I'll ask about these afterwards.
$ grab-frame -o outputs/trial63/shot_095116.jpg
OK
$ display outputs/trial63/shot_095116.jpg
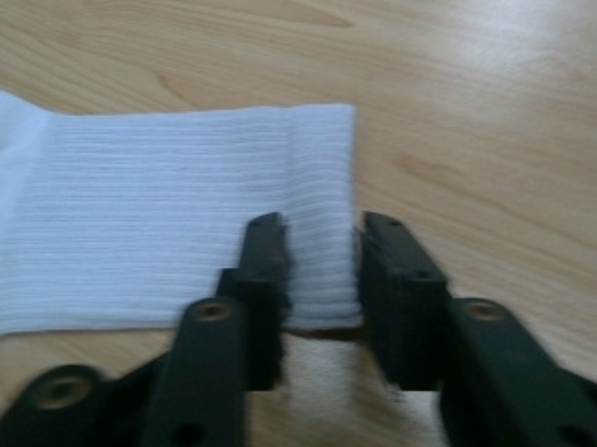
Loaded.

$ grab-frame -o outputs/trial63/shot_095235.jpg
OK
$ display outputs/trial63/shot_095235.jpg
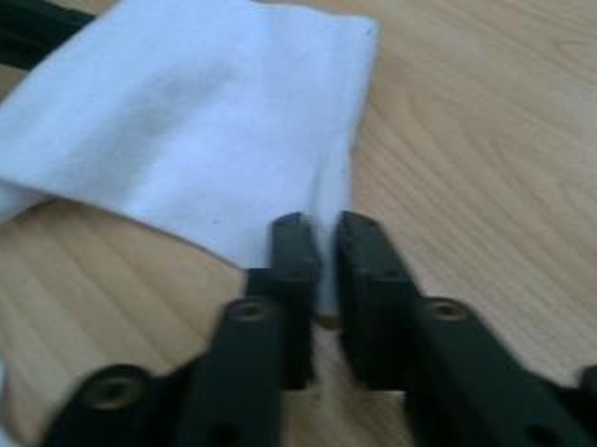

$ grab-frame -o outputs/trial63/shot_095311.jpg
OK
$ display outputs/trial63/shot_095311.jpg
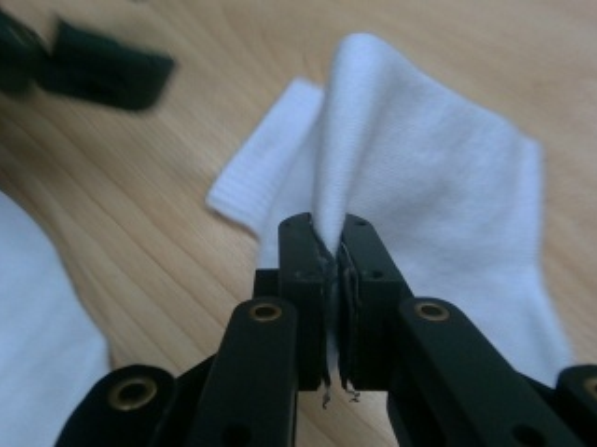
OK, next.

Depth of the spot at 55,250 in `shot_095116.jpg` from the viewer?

0.119 metres

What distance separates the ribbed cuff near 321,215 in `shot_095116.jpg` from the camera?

0.098 metres

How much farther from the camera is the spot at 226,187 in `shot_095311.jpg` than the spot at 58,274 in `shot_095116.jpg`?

0.050 metres

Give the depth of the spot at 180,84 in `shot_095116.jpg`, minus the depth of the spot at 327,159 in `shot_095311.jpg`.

0.036 metres

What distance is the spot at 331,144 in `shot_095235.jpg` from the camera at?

0.101 metres

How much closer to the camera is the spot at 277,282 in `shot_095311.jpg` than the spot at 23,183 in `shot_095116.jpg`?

0.046 metres

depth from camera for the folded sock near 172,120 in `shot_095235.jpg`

0.103 metres

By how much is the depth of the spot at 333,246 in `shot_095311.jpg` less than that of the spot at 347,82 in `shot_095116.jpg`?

0.050 metres

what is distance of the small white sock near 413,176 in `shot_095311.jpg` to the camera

0.138 metres

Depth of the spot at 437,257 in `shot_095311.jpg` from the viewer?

0.138 metres

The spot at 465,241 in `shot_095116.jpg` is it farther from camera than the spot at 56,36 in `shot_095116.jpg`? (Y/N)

N

